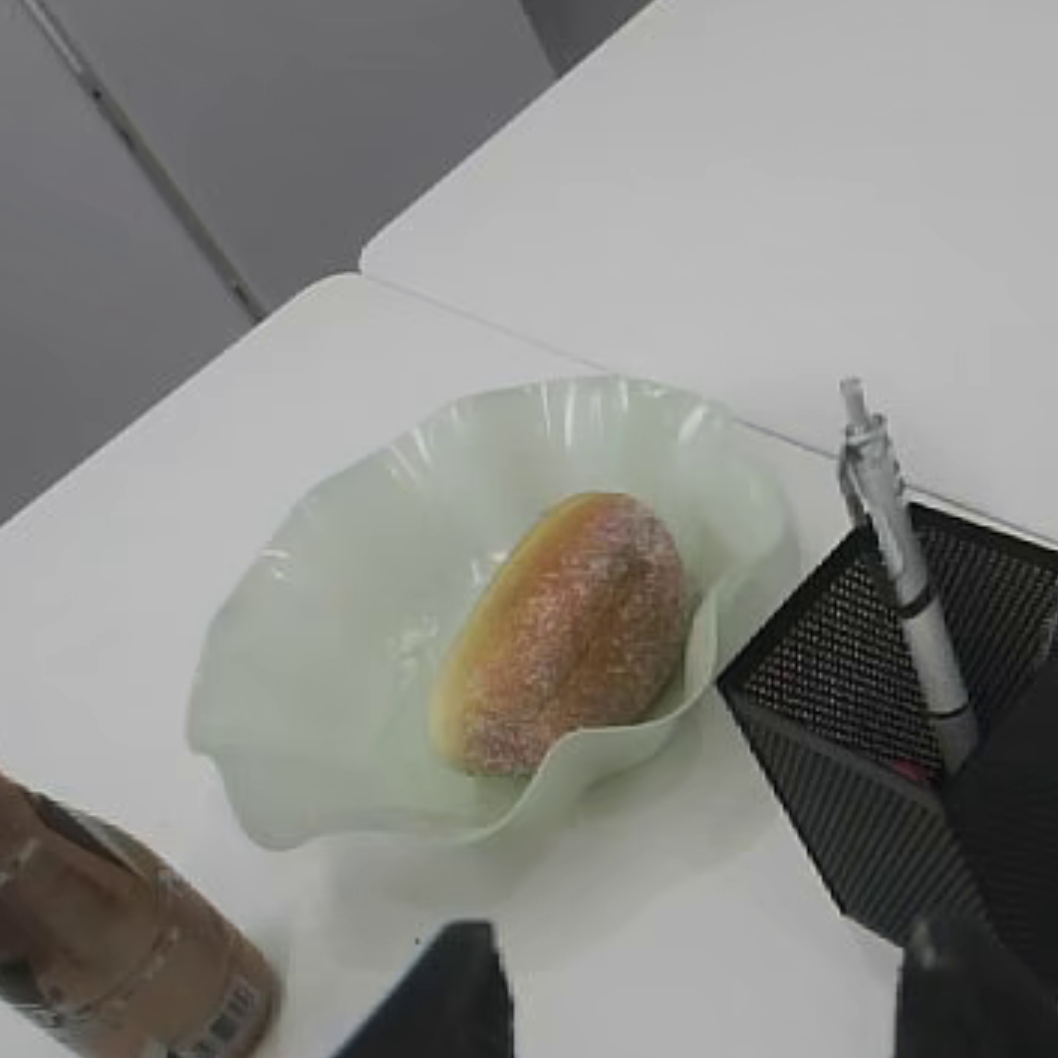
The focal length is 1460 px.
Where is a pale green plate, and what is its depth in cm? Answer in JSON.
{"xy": [327, 641], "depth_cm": 56.2}
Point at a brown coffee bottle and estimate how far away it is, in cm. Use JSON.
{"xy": [61, 910], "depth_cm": 41.4}
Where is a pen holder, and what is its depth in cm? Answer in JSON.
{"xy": [1038, 844], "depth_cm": 34.9}
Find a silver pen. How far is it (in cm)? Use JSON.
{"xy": [871, 476], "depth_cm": 36.3}
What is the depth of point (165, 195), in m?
1.308
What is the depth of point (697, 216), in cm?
73.3
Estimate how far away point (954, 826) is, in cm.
31.9
